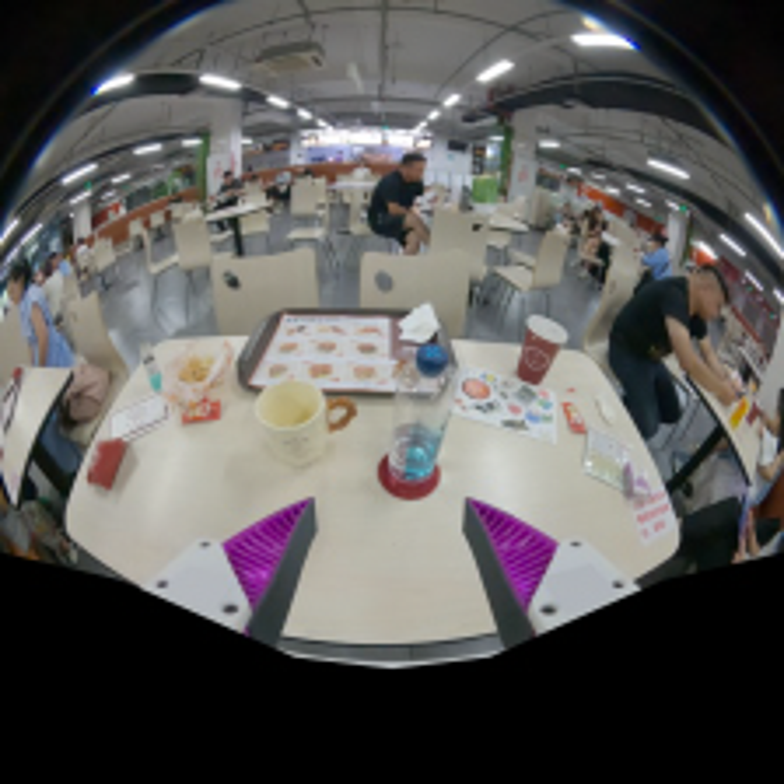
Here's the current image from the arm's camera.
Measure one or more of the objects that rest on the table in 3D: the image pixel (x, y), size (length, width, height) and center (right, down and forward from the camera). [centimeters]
cream mug: [292, 414], [13.0, 9.8, 10.2], [-12.2, 4.6, 42.5] cm

